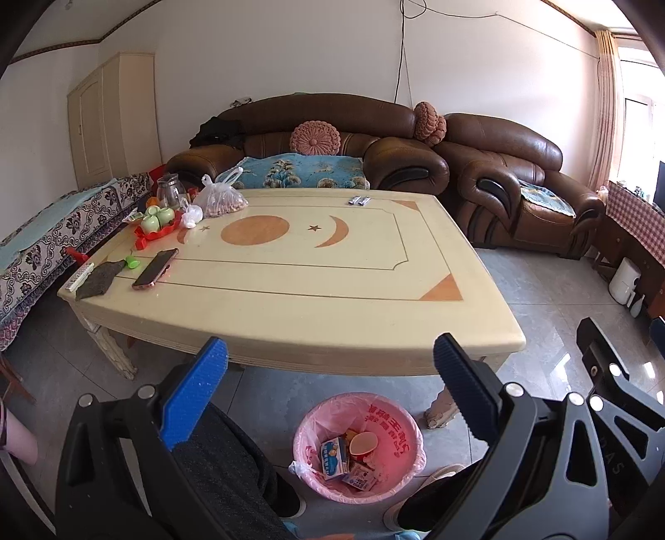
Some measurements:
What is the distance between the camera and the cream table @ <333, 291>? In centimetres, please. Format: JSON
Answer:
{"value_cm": 51.3}
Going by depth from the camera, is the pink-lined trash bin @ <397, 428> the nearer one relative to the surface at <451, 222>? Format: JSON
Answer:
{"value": true}
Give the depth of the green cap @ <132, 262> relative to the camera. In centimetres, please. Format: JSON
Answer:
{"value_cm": 56.6}
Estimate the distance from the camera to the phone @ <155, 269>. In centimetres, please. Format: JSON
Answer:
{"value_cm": 54.0}
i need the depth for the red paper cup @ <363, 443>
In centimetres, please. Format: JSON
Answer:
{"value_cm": 54.4}
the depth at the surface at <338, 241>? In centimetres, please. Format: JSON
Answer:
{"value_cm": 67.8}
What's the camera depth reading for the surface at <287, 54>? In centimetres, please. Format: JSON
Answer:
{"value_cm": 165.4}
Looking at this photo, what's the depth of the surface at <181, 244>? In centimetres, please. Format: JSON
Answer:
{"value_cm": 67.3}
